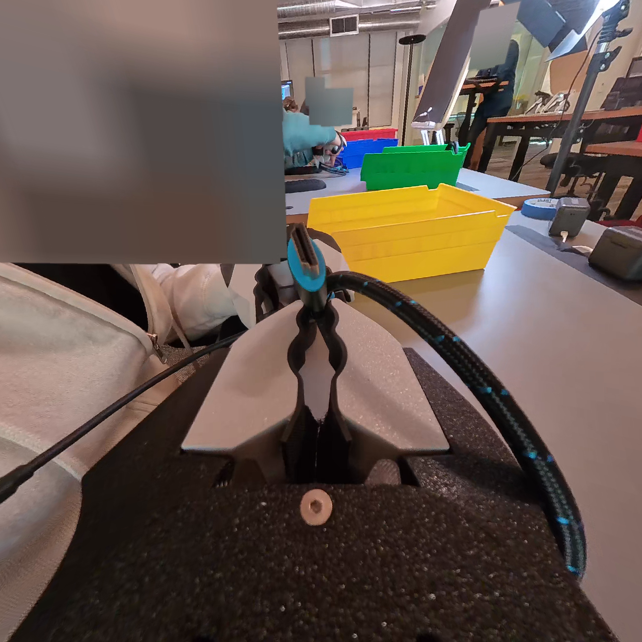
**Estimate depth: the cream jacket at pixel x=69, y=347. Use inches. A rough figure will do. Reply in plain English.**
In this image, the depth of the cream jacket at pixel x=69, y=347 is roughly 7 in.

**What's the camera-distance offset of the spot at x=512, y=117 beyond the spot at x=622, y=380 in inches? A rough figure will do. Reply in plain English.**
Subtracting the depth of the spot at x=622, y=380 from that of the spot at x=512, y=117 gives 77 in.

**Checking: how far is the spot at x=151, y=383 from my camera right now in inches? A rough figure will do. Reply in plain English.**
Relative to the camera, the spot at x=151, y=383 sits at a depth of 9 in.

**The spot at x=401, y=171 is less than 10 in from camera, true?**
Nope

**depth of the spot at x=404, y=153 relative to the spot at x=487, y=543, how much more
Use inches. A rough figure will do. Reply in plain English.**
The spot at x=404, y=153 sits deeper in the scene than the spot at x=487, y=543, by 28 in.

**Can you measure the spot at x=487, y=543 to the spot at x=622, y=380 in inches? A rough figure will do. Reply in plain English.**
Between the spot at x=487, y=543 and the spot at x=622, y=380, the distance is 14 in.

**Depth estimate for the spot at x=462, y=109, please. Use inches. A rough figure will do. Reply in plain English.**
The range from the camera to the spot at x=462, y=109 is 191 in.

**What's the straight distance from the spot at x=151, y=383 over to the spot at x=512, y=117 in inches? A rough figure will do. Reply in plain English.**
The actual distance between the spot at x=151, y=383 and the spot at x=512, y=117 is close to 124 in.

